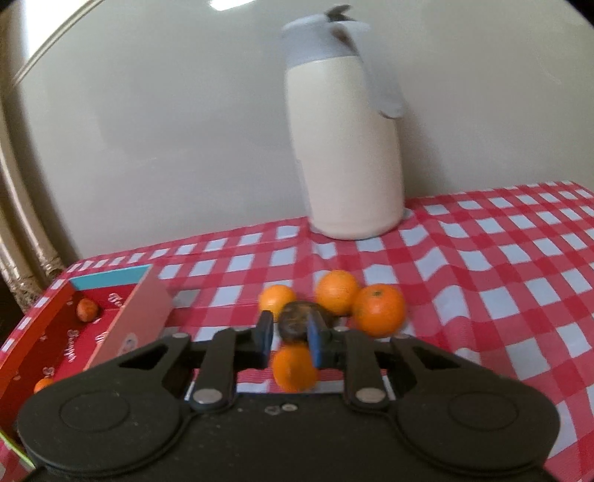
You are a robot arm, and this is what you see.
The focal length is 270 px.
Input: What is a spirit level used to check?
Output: Whether a surface is level
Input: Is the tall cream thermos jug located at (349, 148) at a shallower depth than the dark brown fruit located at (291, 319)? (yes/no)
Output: no
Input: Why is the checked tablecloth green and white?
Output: It isn't; it's red and white.
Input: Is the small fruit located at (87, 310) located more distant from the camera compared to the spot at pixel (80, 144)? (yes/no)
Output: no
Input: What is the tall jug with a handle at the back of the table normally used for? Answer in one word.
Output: Pouring
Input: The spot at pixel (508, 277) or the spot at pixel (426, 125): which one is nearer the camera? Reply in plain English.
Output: The spot at pixel (508, 277) is closer to the camera.
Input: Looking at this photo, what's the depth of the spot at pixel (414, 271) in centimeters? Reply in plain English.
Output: 24.9 centimetres or so.
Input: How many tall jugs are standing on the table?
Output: There is one tall jug on the table.
